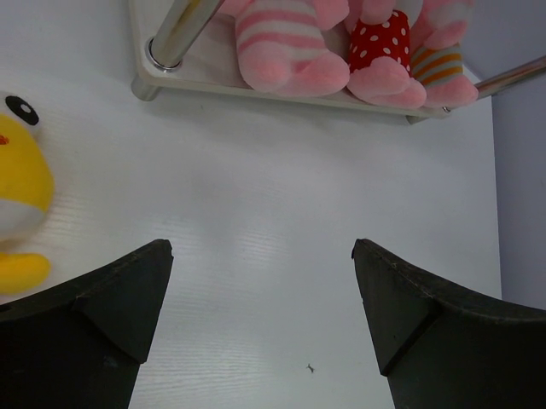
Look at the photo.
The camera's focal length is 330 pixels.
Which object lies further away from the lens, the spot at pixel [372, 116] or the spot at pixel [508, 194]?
spot at pixel [508, 194]
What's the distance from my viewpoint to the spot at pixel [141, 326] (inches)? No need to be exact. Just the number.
5
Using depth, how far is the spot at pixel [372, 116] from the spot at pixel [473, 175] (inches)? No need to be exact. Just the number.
13
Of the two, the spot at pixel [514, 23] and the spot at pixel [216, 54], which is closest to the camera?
spot at pixel [216, 54]
